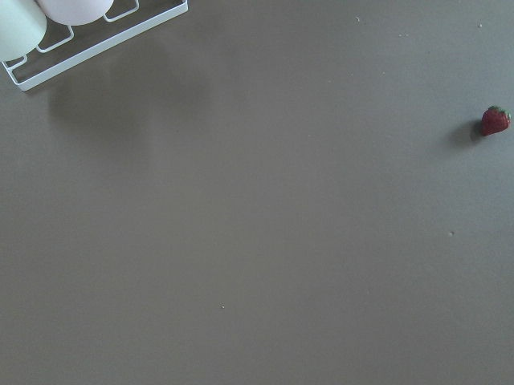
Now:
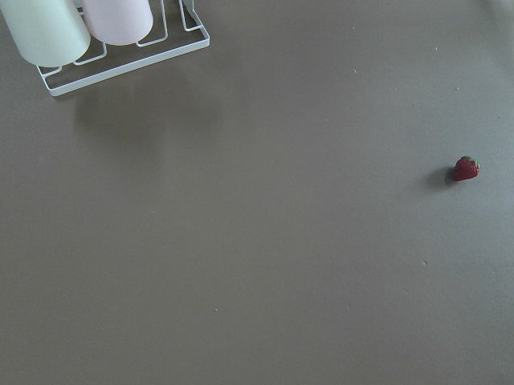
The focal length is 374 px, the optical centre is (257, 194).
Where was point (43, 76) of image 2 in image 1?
[9, 70]
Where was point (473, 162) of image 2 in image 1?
[503, 112]
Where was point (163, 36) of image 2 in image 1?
[134, 6]
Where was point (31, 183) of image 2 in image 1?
[12, 190]
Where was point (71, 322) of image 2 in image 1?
[72, 334]
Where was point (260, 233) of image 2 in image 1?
[264, 219]
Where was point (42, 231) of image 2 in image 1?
[30, 241]
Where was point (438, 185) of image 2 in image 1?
[464, 143]
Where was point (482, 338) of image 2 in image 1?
out of view
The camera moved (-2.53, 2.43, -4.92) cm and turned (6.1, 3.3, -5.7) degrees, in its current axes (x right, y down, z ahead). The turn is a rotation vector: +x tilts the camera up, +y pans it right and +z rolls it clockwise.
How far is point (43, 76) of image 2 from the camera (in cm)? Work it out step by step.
Same point in image 1: (9, 70)
Lens distortion: small
Without the rotation = (9, 70) rotated by (-6.1, -3.3, 5.7) degrees = (-2, 84)
Disparity in x = -2 - 43 = -45 px
Pixels from centre = -2 - 257 = -259 px
Depth = (focal length * move right - pixels from centre * move ahead) / disparity = (374 * (-2.53) - (-259) * (-4.92)) / (-45) = (-946.22 - 1274.28) / (-45) = -2220.5 / (-45) = 49.3 cm
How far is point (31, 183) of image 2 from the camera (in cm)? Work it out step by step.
Same point in image 1: (12, 190)
Lens distortion: small
Without the rotation = (12, 190) rotated by (-6.1, -3.3, 5.7) degrees = (-21, 204)
Disparity in x = -21 - 31 = -52 px
Pixels from centre = -21 - 257 = -278 px
Depth = (focal length * move right - pixels from centre * move ahead) / disparity = (374 * (-2.53) - (-278) * (-4.92)) / (-52) = (-946.22 - 1367.76) / (-52) = -2313.98 / (-52) = 44.5 cm
